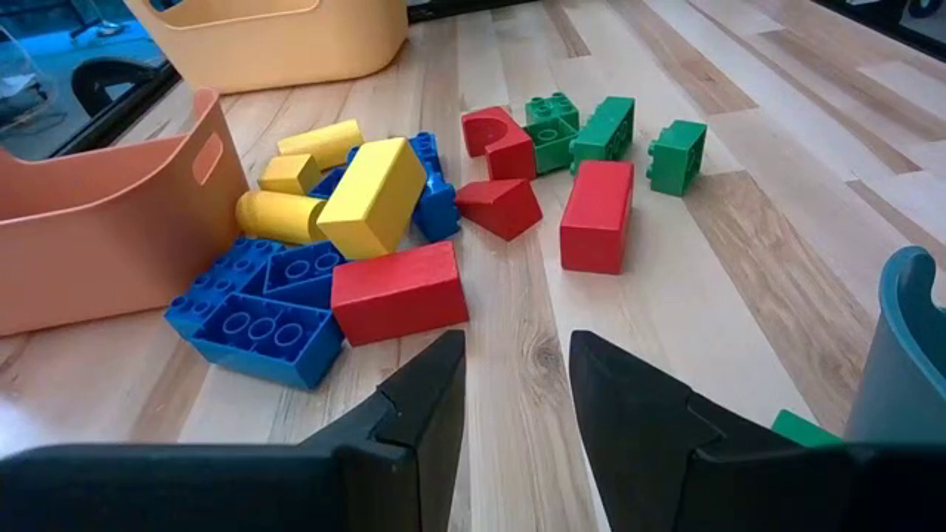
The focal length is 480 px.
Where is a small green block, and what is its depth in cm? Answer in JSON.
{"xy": [674, 149], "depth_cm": 26.7}
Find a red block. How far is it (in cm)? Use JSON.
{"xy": [395, 290], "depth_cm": 21.9}
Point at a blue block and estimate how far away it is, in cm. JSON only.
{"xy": [268, 339], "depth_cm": 22.2}
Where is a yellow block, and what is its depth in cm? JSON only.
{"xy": [370, 207], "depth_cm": 22.7}
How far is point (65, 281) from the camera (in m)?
0.246
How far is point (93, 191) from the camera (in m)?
0.354
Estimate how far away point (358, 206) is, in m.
0.229
